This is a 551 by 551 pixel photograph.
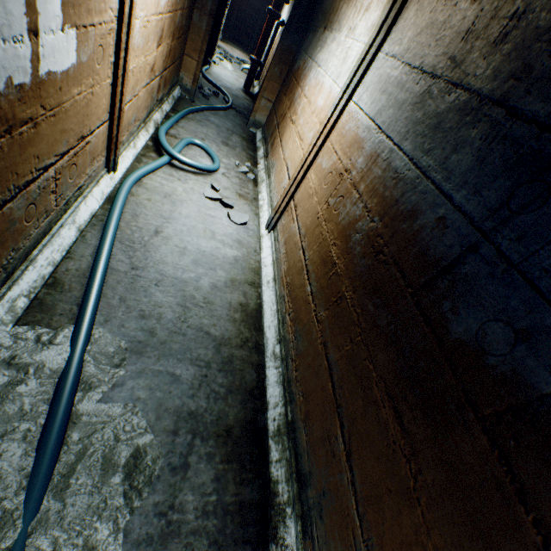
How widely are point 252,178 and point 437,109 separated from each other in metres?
3.08

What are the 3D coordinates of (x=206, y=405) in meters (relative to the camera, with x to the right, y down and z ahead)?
(-0.43, 0.81, 1.71)

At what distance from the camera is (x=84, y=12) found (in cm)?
143

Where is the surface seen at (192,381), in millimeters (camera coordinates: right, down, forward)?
(-533, 682, 1767)

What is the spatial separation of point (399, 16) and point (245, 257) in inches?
86.3

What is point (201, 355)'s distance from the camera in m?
1.91

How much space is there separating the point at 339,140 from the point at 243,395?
2.06 m

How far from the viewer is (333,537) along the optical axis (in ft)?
3.86

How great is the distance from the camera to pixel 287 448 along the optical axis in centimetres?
163

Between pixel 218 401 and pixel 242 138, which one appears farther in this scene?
pixel 242 138

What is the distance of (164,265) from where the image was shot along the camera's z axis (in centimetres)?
229

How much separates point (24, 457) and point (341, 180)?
228 cm

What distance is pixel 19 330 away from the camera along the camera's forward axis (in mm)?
1519

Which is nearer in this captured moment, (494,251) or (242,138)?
(494,251)

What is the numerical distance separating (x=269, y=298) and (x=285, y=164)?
186cm

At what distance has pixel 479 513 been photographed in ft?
2.49

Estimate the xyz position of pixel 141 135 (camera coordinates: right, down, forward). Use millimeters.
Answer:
(-1602, -1674, 3297)

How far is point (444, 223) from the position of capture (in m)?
1.12

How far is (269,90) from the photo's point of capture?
5.19 metres

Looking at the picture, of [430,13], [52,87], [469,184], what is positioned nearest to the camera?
[469,184]

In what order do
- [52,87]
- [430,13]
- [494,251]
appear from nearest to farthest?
[494,251], [52,87], [430,13]

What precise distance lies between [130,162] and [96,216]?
0.97m
